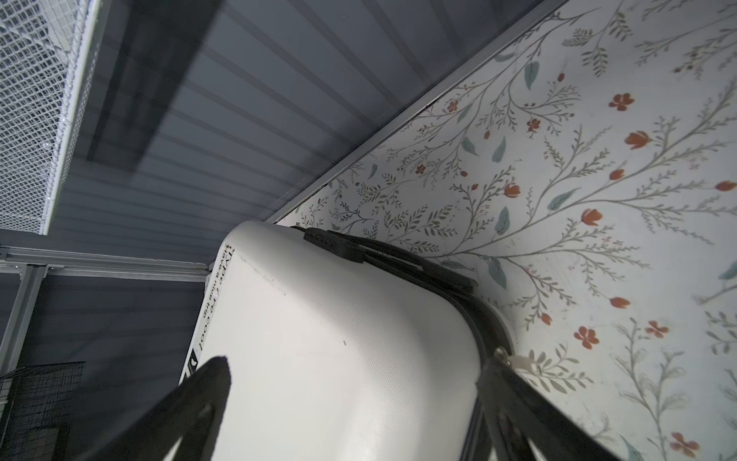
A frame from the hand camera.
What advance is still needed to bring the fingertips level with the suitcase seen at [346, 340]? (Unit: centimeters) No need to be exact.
5 centimeters.
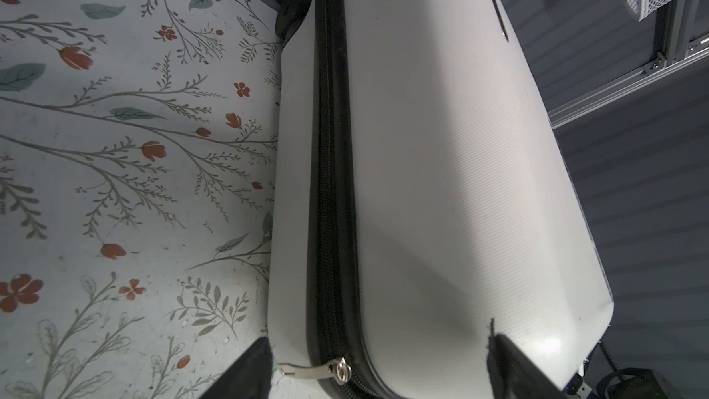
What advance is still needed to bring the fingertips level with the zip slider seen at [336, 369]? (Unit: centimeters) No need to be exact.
3 centimeters.
